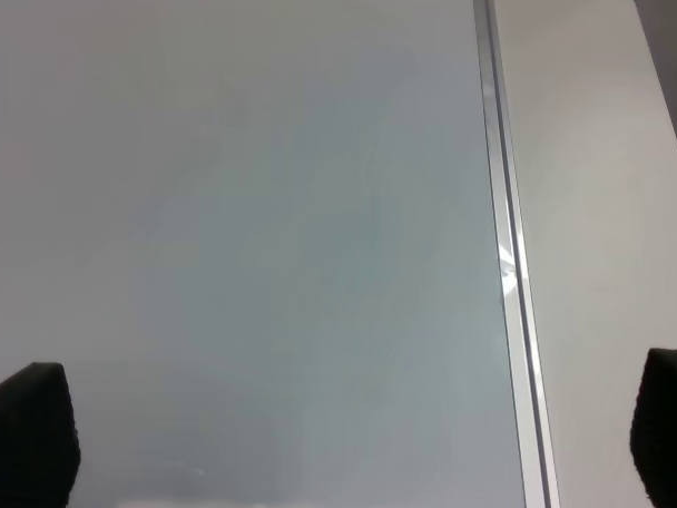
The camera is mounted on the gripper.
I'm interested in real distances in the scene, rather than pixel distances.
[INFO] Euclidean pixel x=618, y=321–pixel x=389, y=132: 8.0 inches.
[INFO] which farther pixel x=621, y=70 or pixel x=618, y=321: Pixel x=621, y=70.
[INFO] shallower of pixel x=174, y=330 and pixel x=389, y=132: Pixel x=174, y=330.
